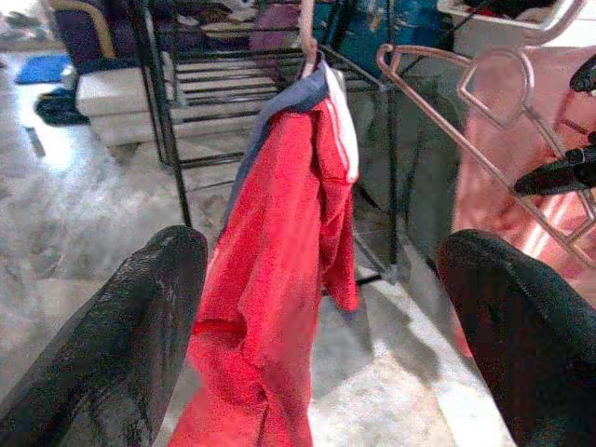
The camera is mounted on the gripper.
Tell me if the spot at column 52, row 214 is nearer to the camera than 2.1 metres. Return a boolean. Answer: True
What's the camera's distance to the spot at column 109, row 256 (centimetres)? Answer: 107 centimetres.
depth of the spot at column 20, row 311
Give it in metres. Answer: 0.91 metres.
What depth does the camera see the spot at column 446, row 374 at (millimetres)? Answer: 895 millimetres.
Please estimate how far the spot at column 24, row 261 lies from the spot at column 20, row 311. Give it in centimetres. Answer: 18 centimetres.
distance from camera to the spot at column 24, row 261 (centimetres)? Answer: 103 centimetres.
